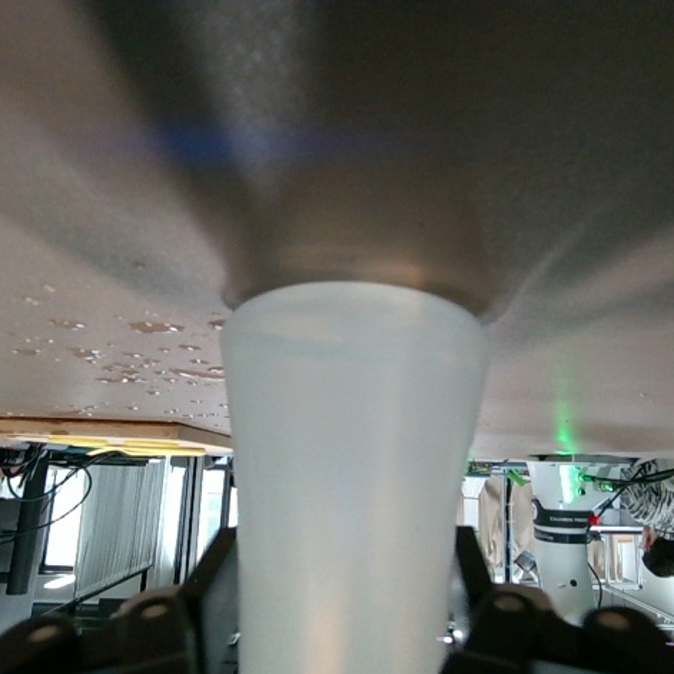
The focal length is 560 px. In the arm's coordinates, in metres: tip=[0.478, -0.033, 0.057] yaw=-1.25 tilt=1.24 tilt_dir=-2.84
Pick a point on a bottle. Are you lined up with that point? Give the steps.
Bottle: at (354, 458)
Where the gripper would land if it went straight down: (357, 344)
Error right in the image ~ 0.004 m
Error up in the image ~ 0.064 m, ignoring height (the point only appears below the landing spot because of the viewpoint)
Image right, in the arm's axes = (cos(yaw), sin(yaw)) = (cos(-1.25), sin(-1.25)) = (0.315, -0.949)
Image up, in the arm's axes = (-sin(yaw), cos(yaw)) = (0.949, 0.315)
Move = error right * image right + error up * image up = 0.004 * (0.315, -0.949) + 0.064 * (0.949, 0.315) = (0.062, 0.016) m
Target = tip + move = (0.478, -0.033) + (0.062, 0.016) = (0.540, -0.017) m
Length of the move = sqrt(0.062**2 + 0.016**2) = 0.064 m
Lined up (within 0.02 m)? 0.064 >= 0.02, so no
